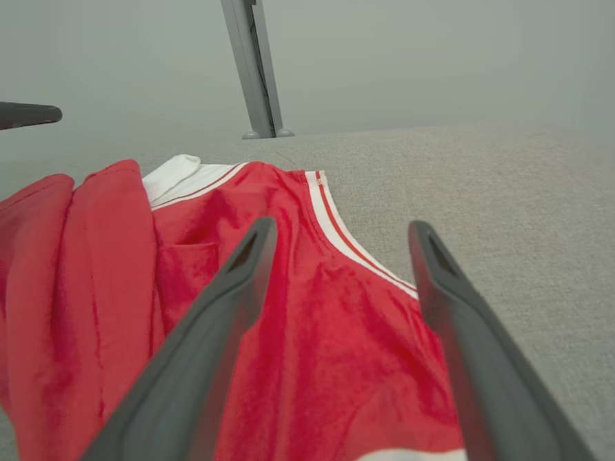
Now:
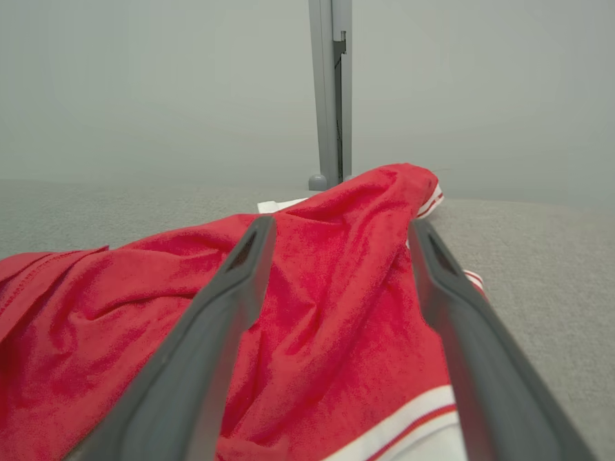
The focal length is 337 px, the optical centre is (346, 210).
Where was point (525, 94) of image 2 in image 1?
[430, 31]
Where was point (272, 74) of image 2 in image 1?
[185, 33]
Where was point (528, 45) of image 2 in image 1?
out of view
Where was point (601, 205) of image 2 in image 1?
[510, 129]
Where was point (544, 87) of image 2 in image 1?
[446, 22]
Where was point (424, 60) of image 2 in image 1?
[333, 6]
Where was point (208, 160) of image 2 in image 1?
[135, 132]
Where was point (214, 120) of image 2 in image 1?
[133, 88]
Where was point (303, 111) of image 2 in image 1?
[223, 69]
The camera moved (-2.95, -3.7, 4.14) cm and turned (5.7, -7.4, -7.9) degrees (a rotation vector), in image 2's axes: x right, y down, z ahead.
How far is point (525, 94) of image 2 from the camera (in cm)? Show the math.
Same point in image 1: (430, 31)
Lens distortion: small
Without the rotation = (430, 31) rotated by (-5.7, 7.4, 7.9) degrees = (495, 81)
Disparity in x = 495 - 525 = -30 px
Pixels from centre = 495 - 346 = 149 px
Depth = (focal length * move right - pixels from centre * move ahead) / disparity = (337 * (-2.95) - 149 * 4.14) / (-30) = (-994.15 - 616.86) / (-30) = -1611.01 / (-30) = 53.7 cm
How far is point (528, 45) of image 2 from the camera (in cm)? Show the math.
Same point in image 1: out of view, so can't triangulate
Depth ~ 49.5 cm
